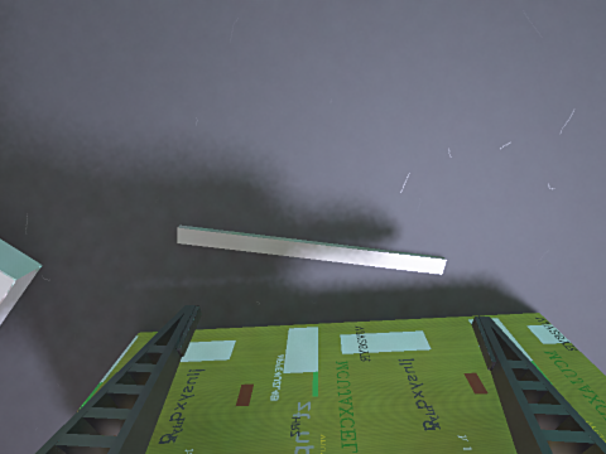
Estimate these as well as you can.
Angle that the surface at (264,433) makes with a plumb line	0 degrees
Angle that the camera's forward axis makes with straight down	21 degrees
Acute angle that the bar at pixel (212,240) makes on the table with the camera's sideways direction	7 degrees
